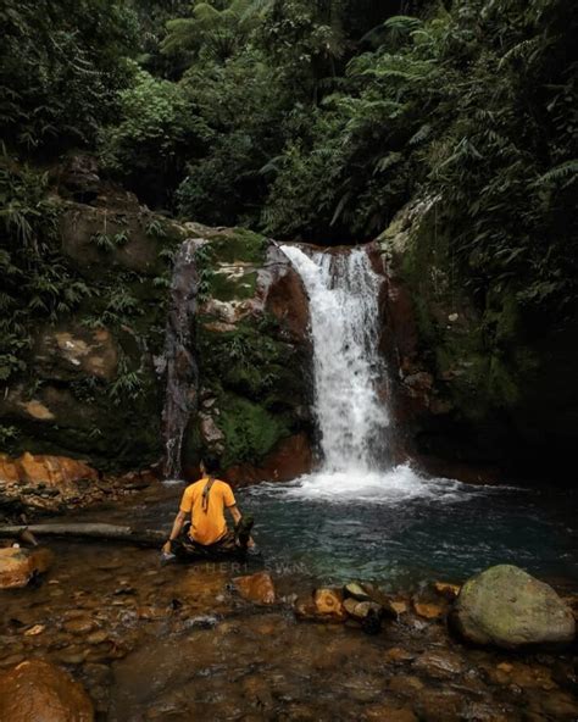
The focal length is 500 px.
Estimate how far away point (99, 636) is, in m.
3.823
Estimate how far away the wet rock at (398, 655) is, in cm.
363.7
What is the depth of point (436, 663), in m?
3.523
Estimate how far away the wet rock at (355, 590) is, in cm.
433.6
